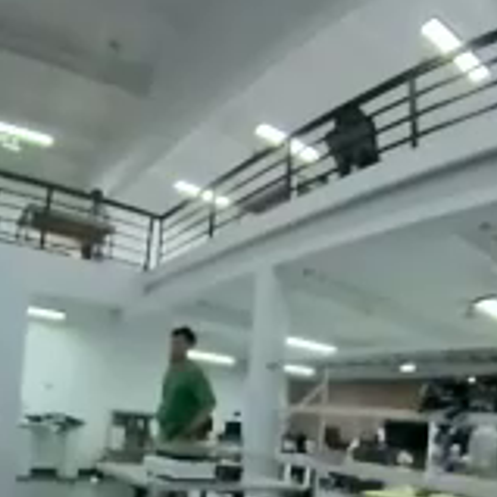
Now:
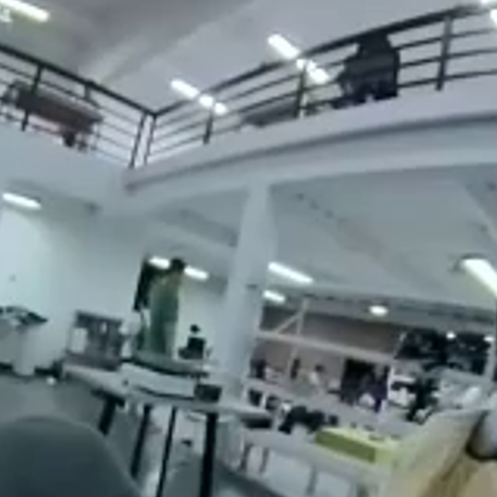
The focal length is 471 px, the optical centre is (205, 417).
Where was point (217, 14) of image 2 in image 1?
[205, 115]
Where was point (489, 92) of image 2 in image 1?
[462, 137]
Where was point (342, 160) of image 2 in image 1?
[337, 231]
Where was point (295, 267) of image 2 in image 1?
[317, 339]
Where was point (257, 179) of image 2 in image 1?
[262, 262]
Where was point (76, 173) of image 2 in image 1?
[95, 281]
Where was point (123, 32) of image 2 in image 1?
[123, 146]
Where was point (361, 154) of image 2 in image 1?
[354, 222]
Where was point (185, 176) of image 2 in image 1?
[196, 270]
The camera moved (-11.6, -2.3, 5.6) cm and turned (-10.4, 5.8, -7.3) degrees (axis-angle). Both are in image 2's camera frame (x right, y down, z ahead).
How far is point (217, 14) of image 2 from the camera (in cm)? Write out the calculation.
In image 1: (205, 115)
Lens distortion: too large to triangulate
Depth ≈ 461.4 cm
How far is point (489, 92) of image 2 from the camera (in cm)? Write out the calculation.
In image 1: (462, 137)
Lens distortion: too large to triangulate
Depth ≈ 216.7 cm
